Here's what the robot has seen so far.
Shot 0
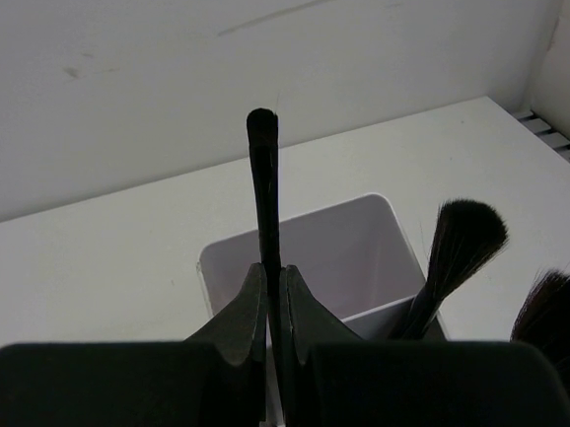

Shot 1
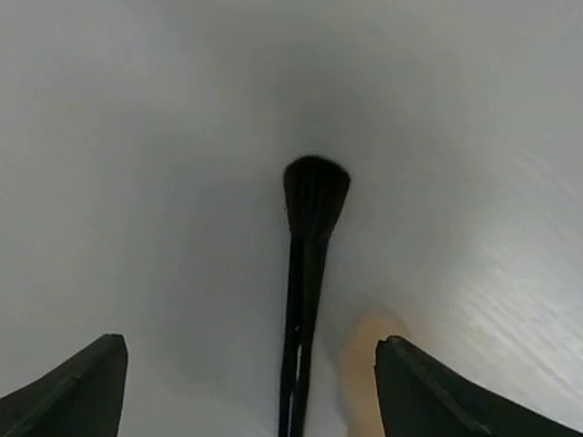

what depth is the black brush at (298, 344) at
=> 233 millimetres.
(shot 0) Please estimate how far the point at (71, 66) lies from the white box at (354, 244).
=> 294 millimetres.
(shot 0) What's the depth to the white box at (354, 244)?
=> 206 millimetres.
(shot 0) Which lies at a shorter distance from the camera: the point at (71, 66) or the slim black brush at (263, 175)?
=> The slim black brush at (263, 175).
